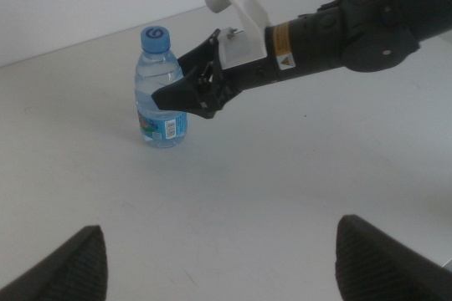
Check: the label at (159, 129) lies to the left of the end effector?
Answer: yes
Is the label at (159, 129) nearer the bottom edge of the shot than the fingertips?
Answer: no
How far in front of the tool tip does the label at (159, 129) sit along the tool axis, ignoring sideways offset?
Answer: roughly 36.2 centimetres
